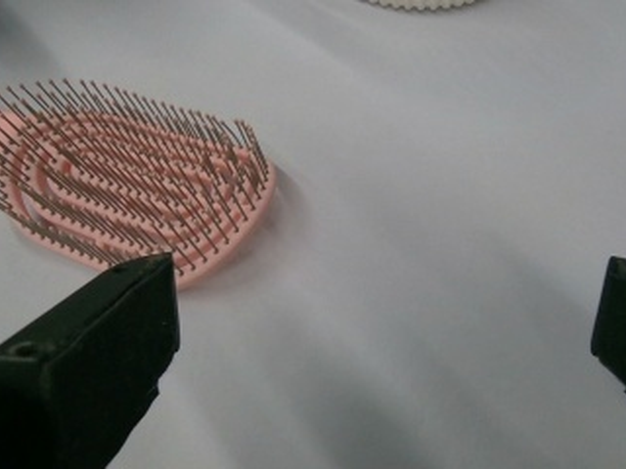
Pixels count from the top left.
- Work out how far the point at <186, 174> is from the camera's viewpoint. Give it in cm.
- 17.8 cm.
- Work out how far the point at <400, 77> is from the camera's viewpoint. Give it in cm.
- 20.8 cm.
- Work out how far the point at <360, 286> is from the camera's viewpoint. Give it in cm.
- 15.1 cm.
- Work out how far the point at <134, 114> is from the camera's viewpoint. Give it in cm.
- 20.8 cm.
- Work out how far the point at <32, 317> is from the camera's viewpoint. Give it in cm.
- 16.3 cm.
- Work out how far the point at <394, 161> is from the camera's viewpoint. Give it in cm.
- 18.0 cm.
